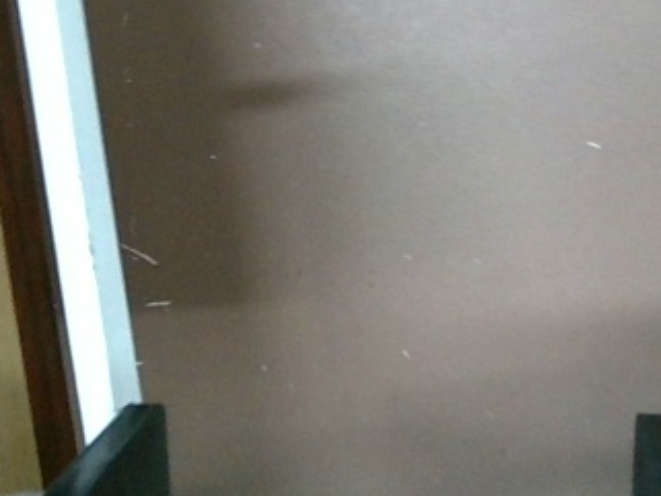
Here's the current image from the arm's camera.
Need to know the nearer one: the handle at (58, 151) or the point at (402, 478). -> The handle at (58, 151).
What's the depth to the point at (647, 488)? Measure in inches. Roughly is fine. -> 5 in.
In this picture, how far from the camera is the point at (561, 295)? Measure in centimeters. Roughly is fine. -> 29 cm.
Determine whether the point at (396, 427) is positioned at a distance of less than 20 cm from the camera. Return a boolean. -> False
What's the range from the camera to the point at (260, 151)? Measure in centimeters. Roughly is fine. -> 31 cm.
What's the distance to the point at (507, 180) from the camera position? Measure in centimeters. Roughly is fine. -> 29 cm.
